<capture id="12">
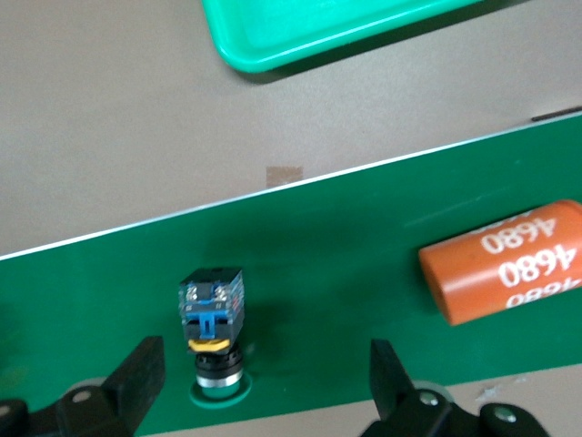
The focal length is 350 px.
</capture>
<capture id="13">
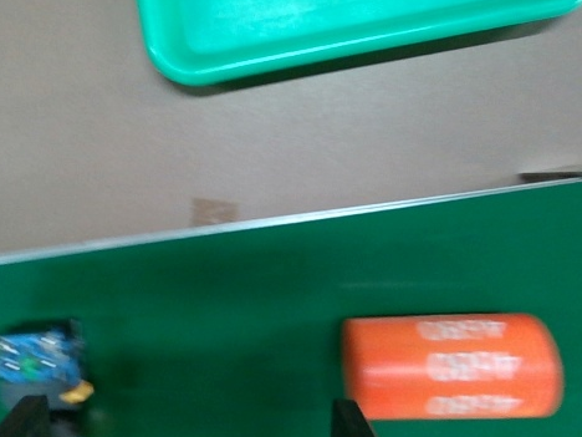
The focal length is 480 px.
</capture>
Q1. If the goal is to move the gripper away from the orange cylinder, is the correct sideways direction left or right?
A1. left

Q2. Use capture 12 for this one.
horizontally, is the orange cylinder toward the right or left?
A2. right

